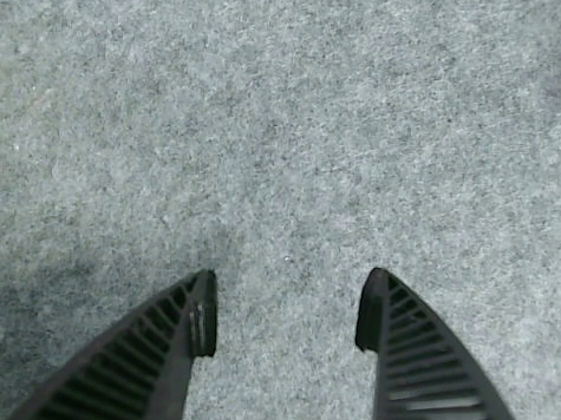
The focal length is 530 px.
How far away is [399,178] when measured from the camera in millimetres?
195

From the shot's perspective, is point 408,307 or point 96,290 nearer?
point 408,307

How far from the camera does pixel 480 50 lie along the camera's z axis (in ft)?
0.67

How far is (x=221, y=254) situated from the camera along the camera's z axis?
19.1 cm

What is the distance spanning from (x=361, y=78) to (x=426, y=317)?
0.12 meters

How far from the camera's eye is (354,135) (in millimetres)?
197

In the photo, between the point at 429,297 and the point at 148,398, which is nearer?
the point at 148,398

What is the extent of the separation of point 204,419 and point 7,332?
75 mm

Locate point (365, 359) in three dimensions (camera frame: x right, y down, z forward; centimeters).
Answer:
(2.9, 5.1, 18.6)

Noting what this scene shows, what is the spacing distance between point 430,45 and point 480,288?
9.1cm

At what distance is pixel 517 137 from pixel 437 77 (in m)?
0.04

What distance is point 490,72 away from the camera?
20.2 centimetres

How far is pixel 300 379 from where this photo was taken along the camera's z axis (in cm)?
18.5

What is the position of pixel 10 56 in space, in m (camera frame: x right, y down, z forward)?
(-0.104, -0.059, 0.202)

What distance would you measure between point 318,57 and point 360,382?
11.8 cm

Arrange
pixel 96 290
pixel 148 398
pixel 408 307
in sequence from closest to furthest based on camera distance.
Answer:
pixel 148 398, pixel 408 307, pixel 96 290

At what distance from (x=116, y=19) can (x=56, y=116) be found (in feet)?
0.14

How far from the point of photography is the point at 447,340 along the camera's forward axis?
0.337 ft

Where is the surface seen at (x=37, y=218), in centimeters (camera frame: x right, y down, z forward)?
(-8.8, 0.3, 19.2)

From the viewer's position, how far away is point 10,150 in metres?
0.20

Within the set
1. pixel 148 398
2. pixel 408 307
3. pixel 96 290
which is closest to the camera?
pixel 148 398

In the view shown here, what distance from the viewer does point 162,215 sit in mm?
192

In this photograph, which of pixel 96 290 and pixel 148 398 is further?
pixel 96 290
